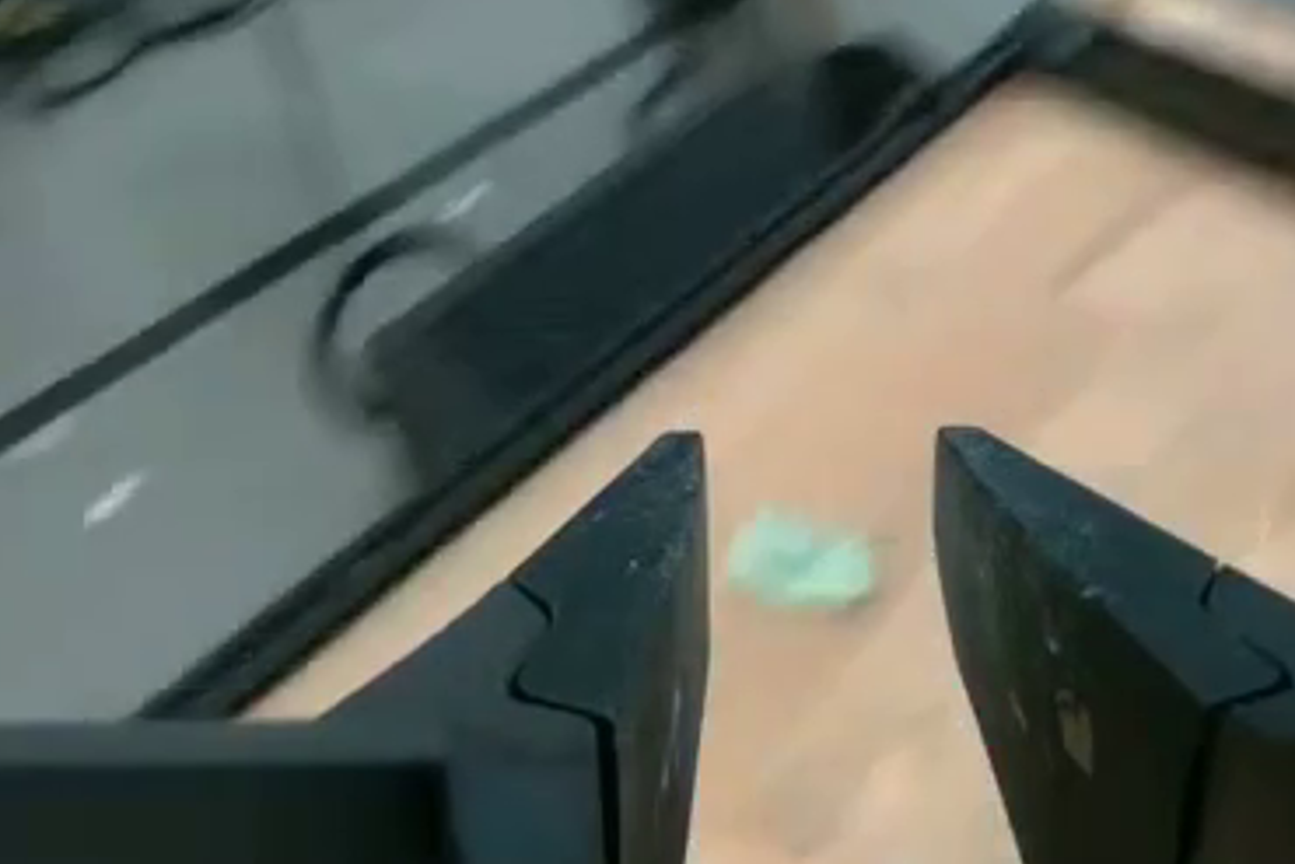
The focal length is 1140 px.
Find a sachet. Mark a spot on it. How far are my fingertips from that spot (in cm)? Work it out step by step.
Where the fingertips would meet: pixel (814, 465), depth ~ 11.0 cm
Sachet: pixel (799, 554), depth ~ 47.2 cm
Ahead = object depth - fingertip depth = 47.2 - 11.0 = 36.2 cm
Right of the fingertips ~ 2.8 cm
Down from the fingertips ~ 10.1 cm
Total distance = sqrt(ahead**2 + right**2 + down**2) = sqrt(36.2**2 + 2.8**2 + 10.1**2) = 37.7 cm
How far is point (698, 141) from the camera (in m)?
1.110
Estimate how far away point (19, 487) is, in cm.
154.5
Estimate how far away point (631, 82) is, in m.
2.220
